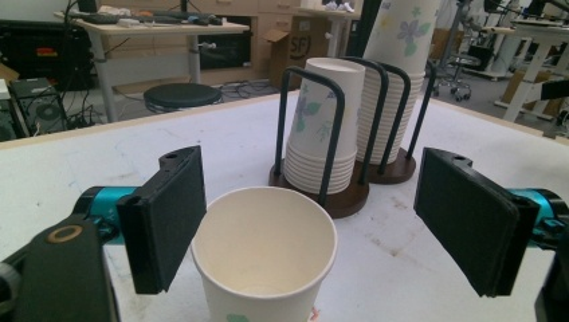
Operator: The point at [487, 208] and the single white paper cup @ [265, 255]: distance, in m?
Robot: approximately 0.139 m
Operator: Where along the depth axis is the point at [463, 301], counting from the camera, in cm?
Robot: approximately 21.0 cm
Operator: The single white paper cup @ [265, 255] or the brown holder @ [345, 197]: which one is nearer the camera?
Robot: the single white paper cup
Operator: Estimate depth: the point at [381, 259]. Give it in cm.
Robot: approximately 23.8 cm
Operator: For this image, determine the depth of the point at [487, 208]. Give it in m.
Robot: approximately 0.072 m
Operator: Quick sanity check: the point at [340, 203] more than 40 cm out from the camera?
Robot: no
